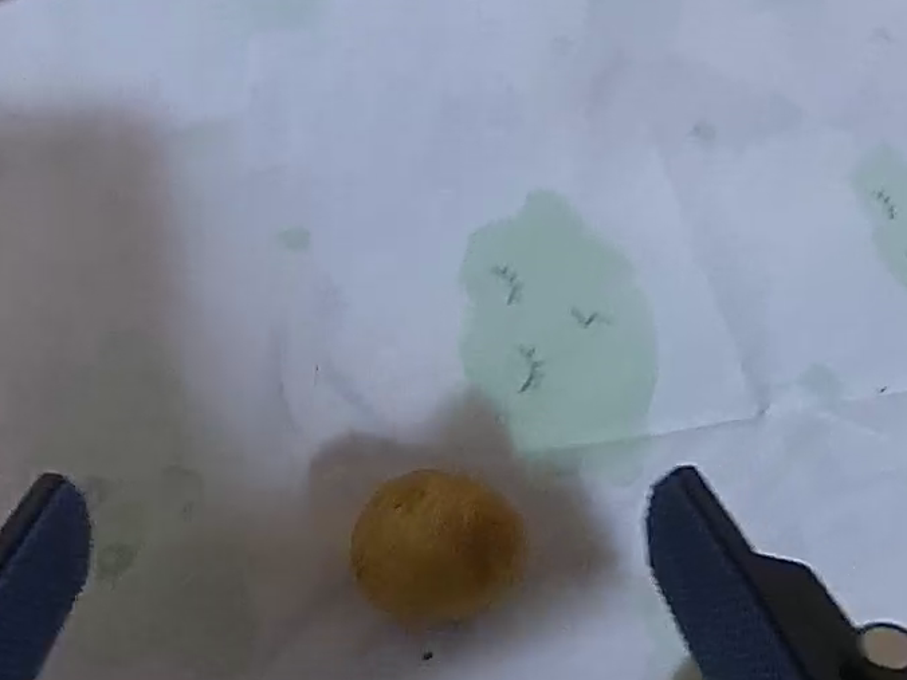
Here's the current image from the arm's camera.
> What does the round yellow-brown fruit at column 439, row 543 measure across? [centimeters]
2.8
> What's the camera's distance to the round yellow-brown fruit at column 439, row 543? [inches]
4.8
